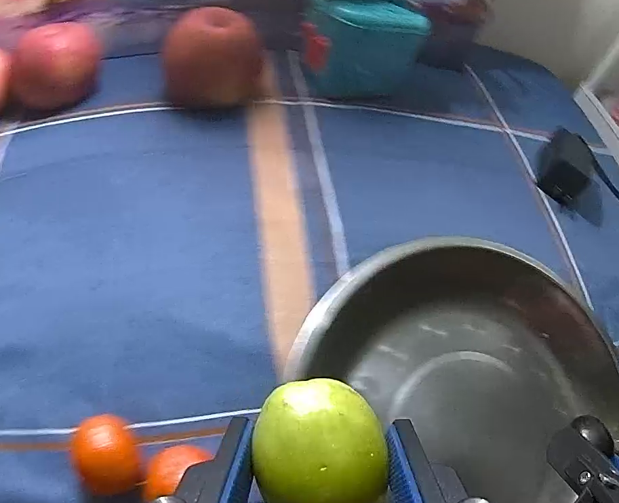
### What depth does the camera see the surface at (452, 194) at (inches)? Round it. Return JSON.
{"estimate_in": 12}

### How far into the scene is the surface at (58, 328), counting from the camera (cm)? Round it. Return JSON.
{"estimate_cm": 19}

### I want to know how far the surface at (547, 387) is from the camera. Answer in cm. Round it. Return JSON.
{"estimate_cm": 23}

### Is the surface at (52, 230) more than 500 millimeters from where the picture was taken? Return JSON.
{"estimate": false}

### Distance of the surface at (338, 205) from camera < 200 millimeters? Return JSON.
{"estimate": false}

